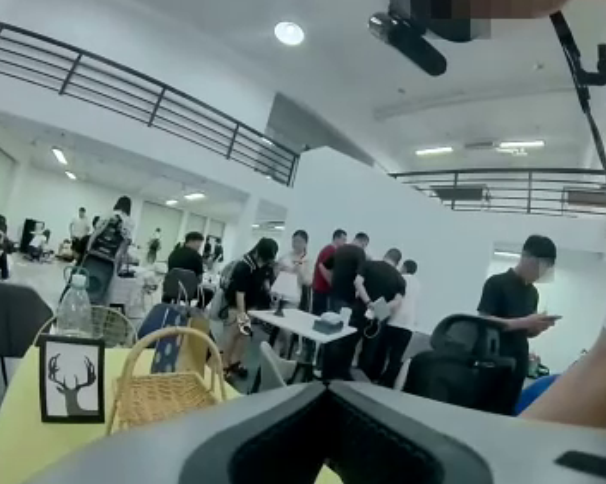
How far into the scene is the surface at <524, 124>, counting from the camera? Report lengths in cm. 472.8 cm
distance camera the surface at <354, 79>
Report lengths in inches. 208.3 in
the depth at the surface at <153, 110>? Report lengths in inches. 142.5 in
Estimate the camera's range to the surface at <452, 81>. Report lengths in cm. 449.9 cm
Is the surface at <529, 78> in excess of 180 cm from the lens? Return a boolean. True
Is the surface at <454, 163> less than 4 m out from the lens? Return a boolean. False
